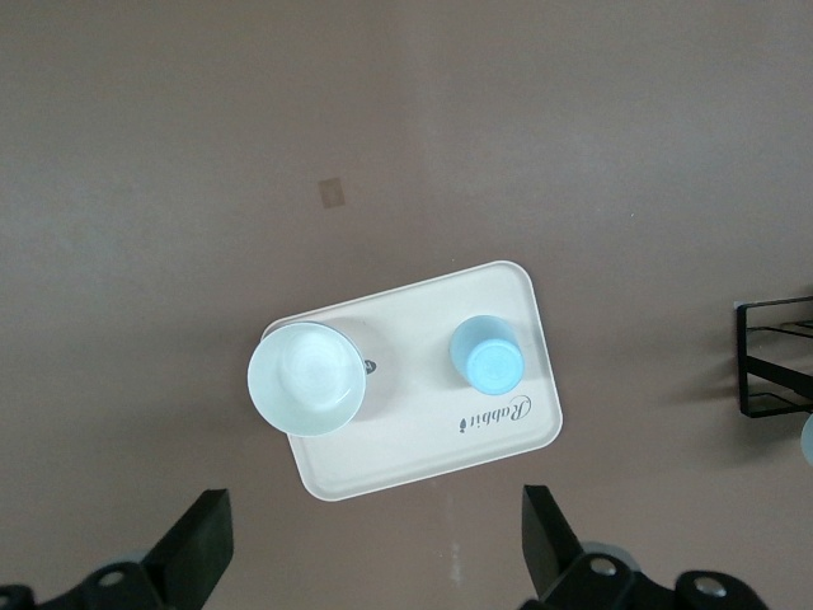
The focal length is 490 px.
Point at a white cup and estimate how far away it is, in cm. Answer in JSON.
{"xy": [306, 367], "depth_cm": 53.7}
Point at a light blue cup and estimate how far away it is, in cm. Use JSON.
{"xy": [484, 348], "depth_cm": 46.1}
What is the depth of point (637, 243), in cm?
53.8
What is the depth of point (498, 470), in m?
0.574
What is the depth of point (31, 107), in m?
0.515
